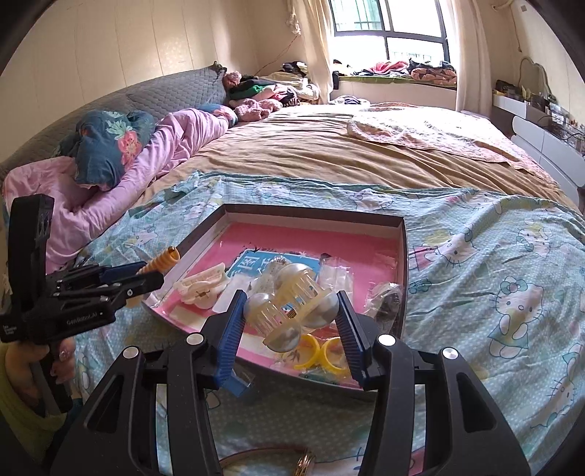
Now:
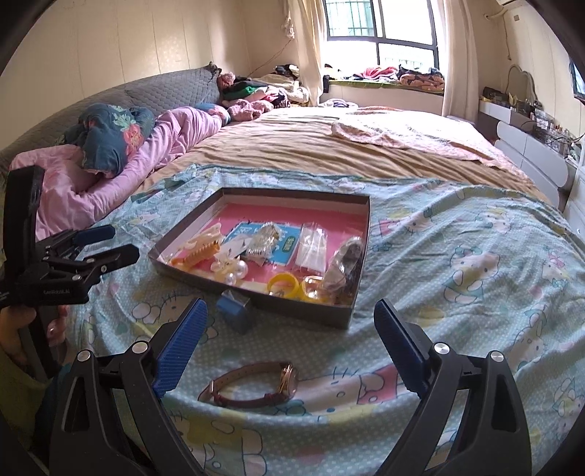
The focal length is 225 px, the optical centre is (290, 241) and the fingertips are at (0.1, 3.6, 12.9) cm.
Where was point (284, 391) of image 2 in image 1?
out of view
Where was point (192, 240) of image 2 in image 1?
[189, 280]
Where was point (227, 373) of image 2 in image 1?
[232, 455]
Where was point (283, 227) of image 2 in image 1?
[297, 259]
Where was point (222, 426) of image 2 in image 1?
out of view
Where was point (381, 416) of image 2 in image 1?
out of view
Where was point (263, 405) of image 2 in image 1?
out of view
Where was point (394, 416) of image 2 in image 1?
out of view
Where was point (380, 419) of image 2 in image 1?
out of view
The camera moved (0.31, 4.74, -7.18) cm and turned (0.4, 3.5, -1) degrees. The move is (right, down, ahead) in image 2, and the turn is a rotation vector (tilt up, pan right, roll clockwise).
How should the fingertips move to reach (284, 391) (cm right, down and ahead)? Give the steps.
In image 1: out of view, so can't triangulate
Depth ~ 15.8 cm
Right of the camera ~ -0.5 cm
Down from the camera ~ 12.6 cm
Offset = (right, down, depth) - fingertips = (-0.5, 12.6, 15.8) - (0.1, 3.6, 12.9) = (-0.6, 9.0, 2.9) cm
Between the fingers? no
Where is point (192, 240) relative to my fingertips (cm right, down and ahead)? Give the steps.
In image 1: (189, 280)
Lens distortion: small
Corrected for the turn = (189, 280) rotated by (-0.4, -3.5, 1) degrees = (171, 281)
Parallax in y = 281 - 240 = 41 px
Pixels from centre = 281 - 241 = 40 px
Depth = (focal length * move down - pixels from centre * move ahead) / parallax = (225 * 4.74 - 40 * (-7.18)) / 41 = (1066.5 - (-287.2)) / 41 = 1353.7 / 41 = 33.0 cm
Right of the camera ~ -15.3 cm
Down from the camera ~ -0.1 cm
Offset = (right, down, depth) - fingertips = (-15.3, -0.1, 33.0) - (0.1, 3.6, 12.9) = (-15.4, -3.7, 20.1) cm
Between the fingers? no
